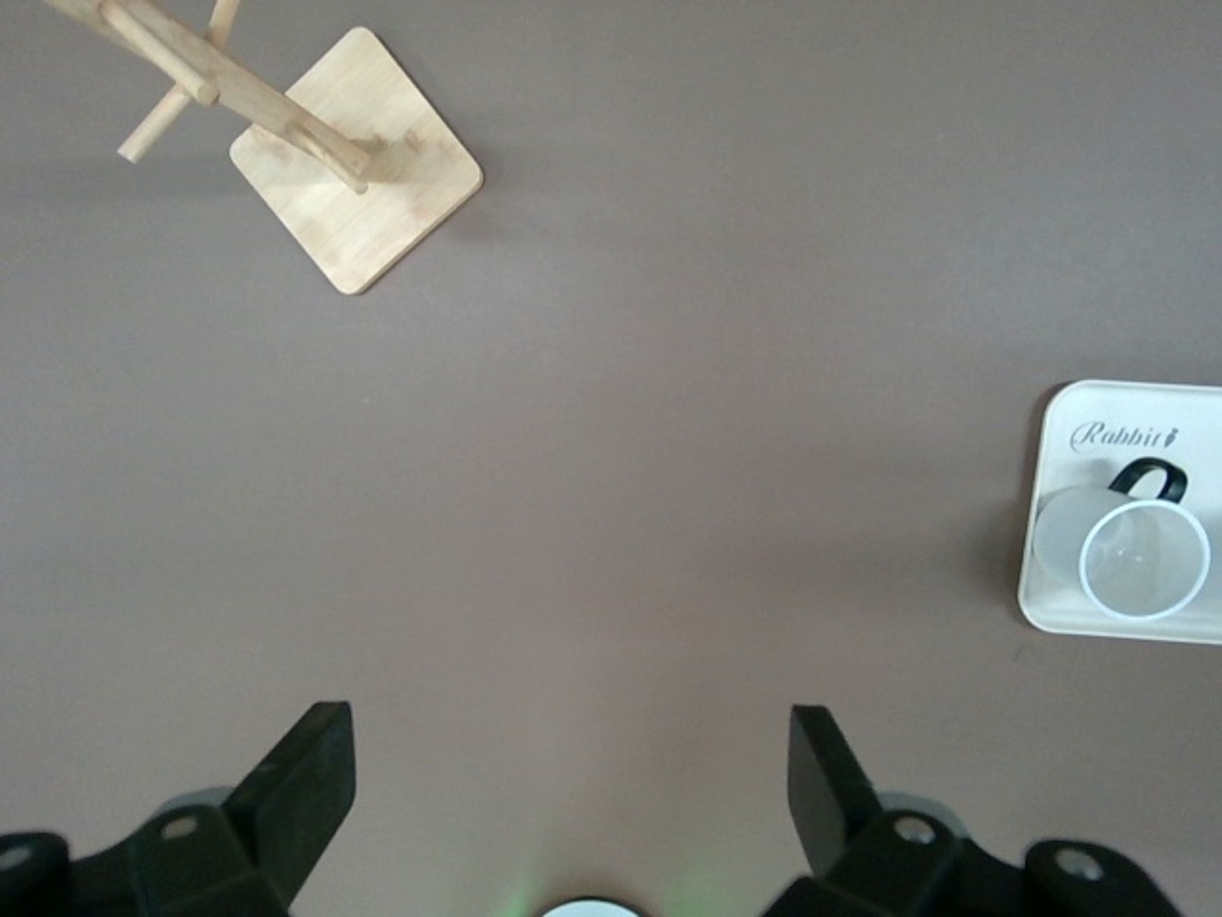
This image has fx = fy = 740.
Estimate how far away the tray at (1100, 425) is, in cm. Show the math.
True size ≈ 22.5 cm
Edges: (1118, 637), (1134, 382)
Apparent size = sqrt((1134 - 1118)^2 + (637 - 382)^2) = 256 px
Depth = focal length * true size / apparent size = 740 * 22.5 / 256 = 65.0 cm
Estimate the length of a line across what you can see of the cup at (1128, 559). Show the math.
True size ≈ 10.8 cm
Edges: (1099, 488), (1153, 618)
Apparent size = sqrt((1153 - 1099)^2 + (618 - 488)^2) = 141 px
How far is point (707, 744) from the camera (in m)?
0.690
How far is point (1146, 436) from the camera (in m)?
0.625
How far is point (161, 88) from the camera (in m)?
0.630
